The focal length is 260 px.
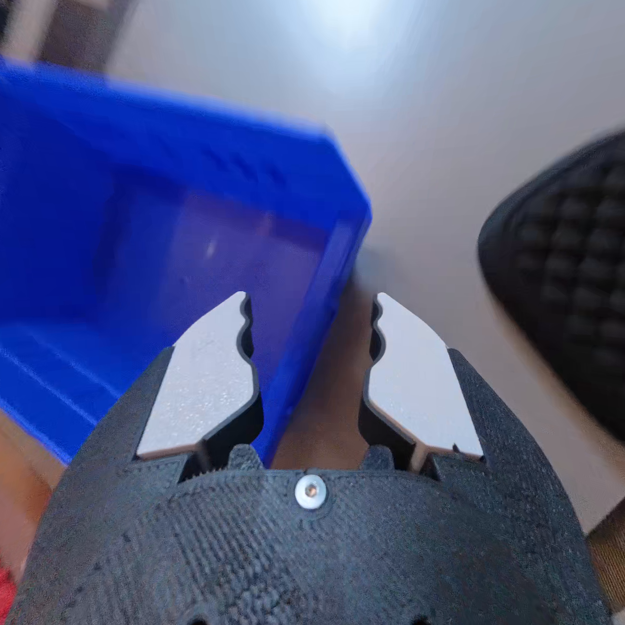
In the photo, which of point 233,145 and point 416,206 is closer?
point 233,145

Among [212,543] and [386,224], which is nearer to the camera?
[212,543]

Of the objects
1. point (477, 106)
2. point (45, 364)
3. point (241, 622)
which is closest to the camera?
point (241, 622)

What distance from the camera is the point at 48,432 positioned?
6.33 inches

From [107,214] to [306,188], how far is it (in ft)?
0.820

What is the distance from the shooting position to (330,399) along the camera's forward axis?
21.1cm

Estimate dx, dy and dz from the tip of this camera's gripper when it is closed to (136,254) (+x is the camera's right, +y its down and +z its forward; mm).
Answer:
(-180, -51, 125)

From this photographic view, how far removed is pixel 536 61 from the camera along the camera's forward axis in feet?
0.549

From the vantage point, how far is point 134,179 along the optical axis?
26.9cm

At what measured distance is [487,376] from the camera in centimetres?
17.7

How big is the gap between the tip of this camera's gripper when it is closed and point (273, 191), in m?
0.088

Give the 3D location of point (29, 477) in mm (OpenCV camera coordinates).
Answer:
(-346, 201, 320)

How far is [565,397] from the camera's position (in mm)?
164

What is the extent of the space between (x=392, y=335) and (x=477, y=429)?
0.129 feet

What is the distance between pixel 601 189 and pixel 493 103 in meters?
0.088

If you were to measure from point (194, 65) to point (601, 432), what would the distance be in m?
0.430

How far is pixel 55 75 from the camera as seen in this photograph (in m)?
0.157

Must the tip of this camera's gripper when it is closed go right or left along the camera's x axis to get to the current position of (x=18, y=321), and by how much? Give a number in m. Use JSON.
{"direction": "left", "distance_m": 0.279}

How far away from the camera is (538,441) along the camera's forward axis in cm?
16.9

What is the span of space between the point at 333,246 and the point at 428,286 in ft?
0.272

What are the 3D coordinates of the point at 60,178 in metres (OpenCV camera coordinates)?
(-0.229, -0.122, 0.238)

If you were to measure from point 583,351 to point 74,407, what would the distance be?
12.68 inches

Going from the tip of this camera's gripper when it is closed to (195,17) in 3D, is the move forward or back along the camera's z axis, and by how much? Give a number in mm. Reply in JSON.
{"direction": "forward", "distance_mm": 105}

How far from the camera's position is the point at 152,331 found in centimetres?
26.4

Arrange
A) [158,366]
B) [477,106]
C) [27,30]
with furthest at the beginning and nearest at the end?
[27,30] → [477,106] → [158,366]

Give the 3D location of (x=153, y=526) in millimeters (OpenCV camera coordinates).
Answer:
(-27, 37, 45)

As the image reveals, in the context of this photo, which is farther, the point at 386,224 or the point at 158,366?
the point at 386,224
